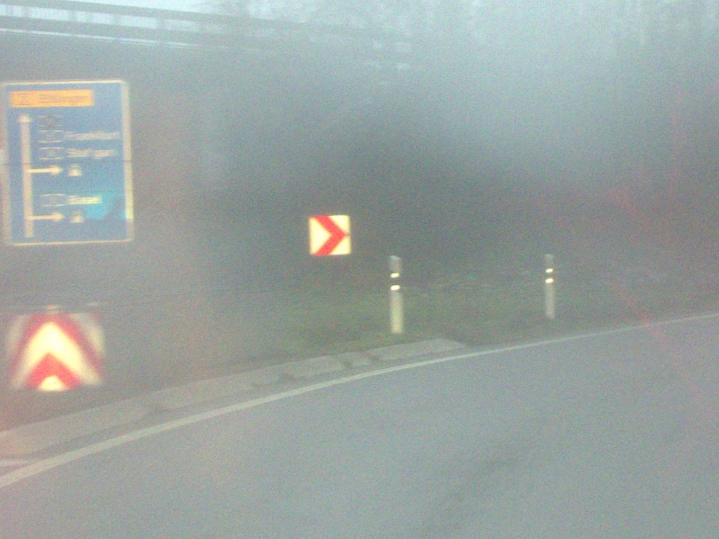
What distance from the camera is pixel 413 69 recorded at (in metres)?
26.2

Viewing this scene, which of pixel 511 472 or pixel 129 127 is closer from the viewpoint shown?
pixel 511 472

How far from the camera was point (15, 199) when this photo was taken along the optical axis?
136 feet

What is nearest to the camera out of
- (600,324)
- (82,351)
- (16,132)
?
(82,351)

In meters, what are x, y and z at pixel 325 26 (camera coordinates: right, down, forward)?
(-0.43, -3.03, 26.04)

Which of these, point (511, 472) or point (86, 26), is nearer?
point (511, 472)

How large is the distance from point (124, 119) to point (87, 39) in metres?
1.72

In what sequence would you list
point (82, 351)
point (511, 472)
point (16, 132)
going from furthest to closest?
point (16, 132)
point (511, 472)
point (82, 351)

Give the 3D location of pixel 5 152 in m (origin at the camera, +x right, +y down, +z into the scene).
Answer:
(-7.01, -2.30, 41.29)

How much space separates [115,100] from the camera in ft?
136

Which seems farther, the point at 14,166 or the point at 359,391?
the point at 14,166

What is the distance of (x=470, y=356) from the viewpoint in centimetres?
2550

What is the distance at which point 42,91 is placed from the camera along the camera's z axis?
136 ft

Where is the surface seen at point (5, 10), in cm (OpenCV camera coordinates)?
(-698, -507, 4109)

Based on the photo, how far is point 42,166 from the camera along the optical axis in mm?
41425

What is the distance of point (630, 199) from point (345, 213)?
2569 cm

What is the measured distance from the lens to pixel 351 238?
2622 centimetres

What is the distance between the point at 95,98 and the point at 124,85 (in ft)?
2.06

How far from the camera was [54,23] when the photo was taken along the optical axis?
4126 centimetres

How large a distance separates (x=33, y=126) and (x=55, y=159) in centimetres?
77

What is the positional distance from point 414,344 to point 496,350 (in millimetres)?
1119

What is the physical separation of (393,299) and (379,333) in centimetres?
46

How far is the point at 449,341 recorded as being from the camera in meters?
26.4
